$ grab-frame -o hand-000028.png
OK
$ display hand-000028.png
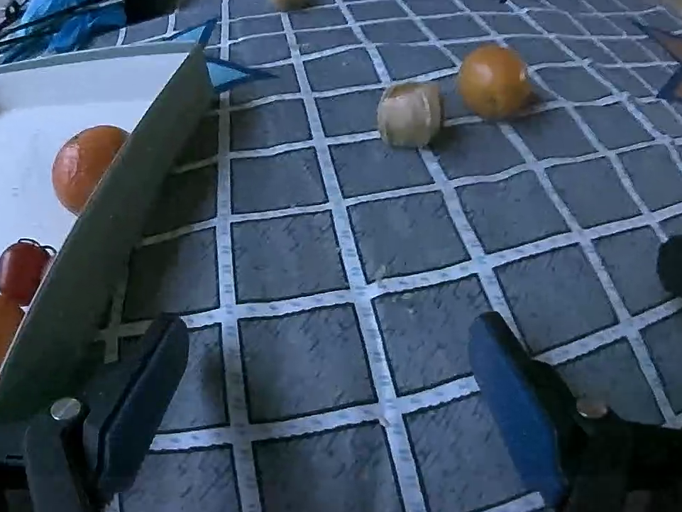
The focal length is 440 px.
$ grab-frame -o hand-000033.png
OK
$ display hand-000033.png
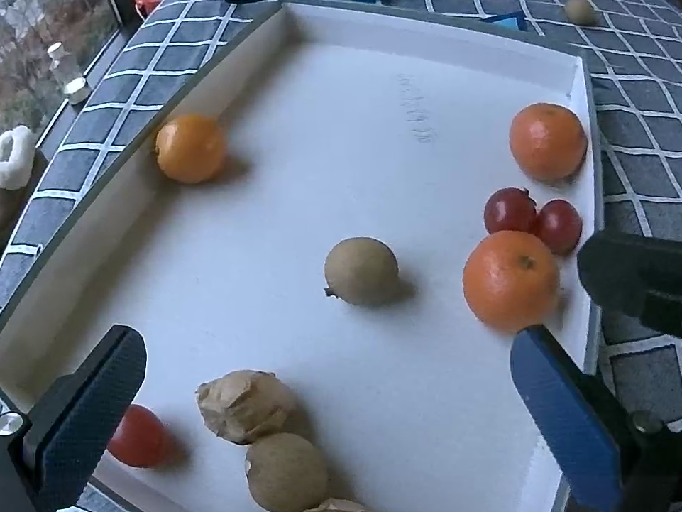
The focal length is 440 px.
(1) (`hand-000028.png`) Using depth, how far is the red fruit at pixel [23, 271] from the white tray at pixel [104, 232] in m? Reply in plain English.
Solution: They're about 0.036 m apart.
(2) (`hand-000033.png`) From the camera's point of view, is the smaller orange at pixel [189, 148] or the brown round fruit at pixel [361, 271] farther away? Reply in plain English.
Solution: The smaller orange is the more distant one.
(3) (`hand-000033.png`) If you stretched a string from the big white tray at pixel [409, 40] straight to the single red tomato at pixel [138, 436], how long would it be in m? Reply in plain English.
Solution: 0.263 m or so.
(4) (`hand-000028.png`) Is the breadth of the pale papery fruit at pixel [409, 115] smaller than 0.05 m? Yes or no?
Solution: Yes.
